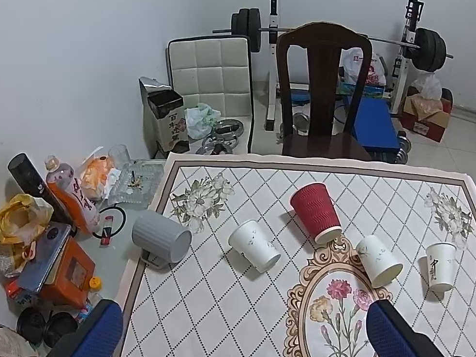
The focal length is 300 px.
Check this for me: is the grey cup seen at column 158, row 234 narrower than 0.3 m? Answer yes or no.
yes
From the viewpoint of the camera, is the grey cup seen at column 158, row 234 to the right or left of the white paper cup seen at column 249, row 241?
left
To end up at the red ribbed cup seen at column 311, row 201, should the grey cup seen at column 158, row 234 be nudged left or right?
right
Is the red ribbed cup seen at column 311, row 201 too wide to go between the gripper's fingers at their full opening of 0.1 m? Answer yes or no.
no
